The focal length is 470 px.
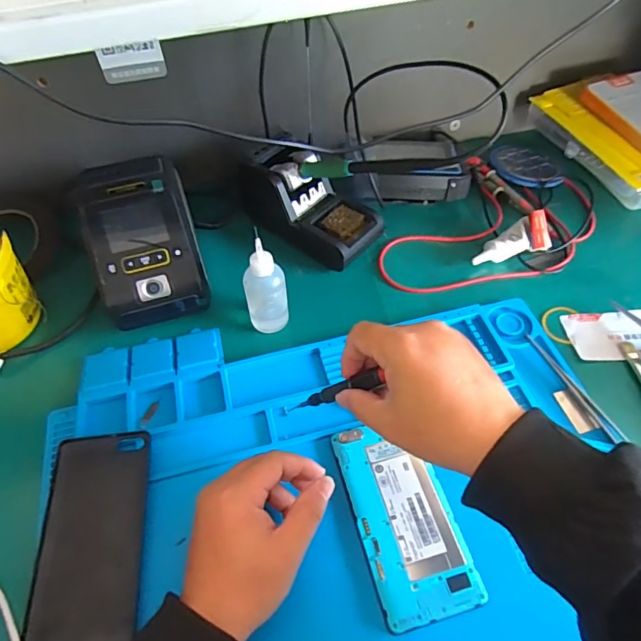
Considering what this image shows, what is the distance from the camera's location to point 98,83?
477 mm

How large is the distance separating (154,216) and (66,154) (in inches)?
6.49

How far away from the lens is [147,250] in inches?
16.61

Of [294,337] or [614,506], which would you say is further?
[294,337]

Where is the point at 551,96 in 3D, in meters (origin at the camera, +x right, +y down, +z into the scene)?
(0.280, -0.271, 0.576)

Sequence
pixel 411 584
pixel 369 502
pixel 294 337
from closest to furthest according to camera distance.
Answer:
pixel 411 584, pixel 369 502, pixel 294 337

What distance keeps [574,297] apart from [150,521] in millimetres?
434

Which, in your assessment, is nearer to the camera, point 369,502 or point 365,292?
point 369,502

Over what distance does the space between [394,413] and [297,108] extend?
0.412 meters

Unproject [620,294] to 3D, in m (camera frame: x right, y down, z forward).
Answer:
(0.302, -0.026, 0.478)

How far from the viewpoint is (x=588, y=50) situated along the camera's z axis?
0.585 metres

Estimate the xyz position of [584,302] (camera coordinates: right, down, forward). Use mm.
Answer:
(261, -18, 470)

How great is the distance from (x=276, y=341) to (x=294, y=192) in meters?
0.156

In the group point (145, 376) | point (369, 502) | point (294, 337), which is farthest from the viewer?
point (294, 337)

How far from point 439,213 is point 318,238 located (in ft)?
0.531

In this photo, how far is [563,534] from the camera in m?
0.218

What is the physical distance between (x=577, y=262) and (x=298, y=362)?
1.043ft

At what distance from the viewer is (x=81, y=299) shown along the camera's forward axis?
51.2cm

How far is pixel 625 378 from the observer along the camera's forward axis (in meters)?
0.420

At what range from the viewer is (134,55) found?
0.457 meters

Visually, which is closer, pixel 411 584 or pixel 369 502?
pixel 411 584

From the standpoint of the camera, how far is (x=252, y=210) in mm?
532

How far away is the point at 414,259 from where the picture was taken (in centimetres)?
51.3
